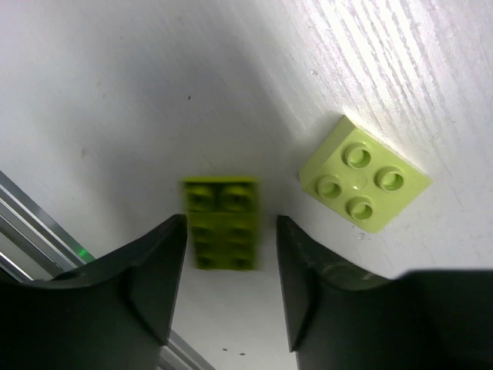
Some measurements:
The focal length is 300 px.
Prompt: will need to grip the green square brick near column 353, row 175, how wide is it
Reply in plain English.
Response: The green square brick near column 353, row 175: about 4.3 cm.

